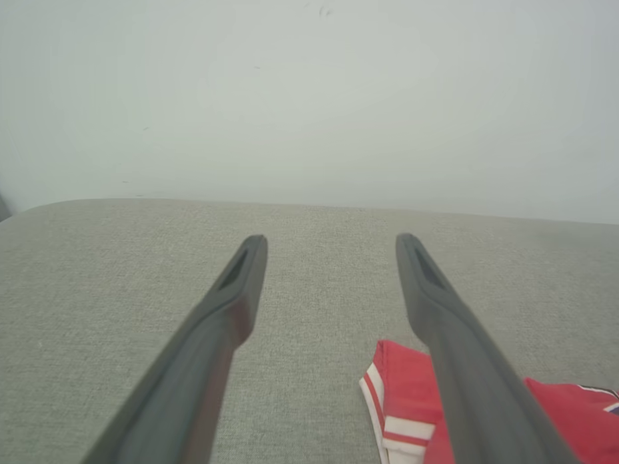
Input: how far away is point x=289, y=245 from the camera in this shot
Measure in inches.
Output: 14.6
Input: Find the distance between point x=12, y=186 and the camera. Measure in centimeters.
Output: 72.0
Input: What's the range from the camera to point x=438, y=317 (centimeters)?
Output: 7.4
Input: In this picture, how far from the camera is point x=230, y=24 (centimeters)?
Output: 52.3
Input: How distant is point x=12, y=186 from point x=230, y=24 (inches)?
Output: 23.1
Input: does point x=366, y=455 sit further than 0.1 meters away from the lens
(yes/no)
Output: yes
